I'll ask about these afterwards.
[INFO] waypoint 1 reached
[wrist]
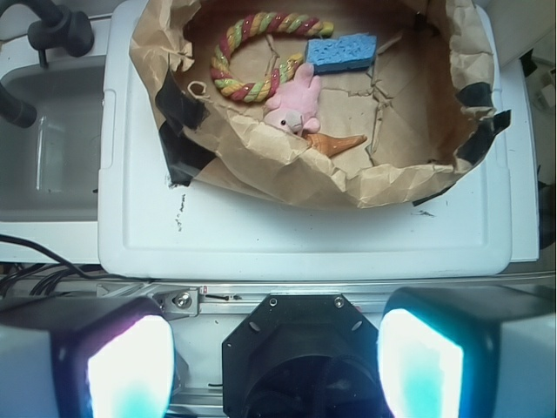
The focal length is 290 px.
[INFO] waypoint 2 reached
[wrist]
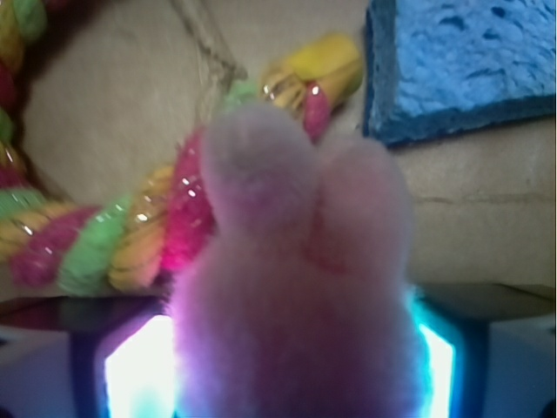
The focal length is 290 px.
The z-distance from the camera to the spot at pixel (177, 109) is eleven centimetres.
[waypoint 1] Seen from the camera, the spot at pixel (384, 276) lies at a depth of twenty-six centimetres.
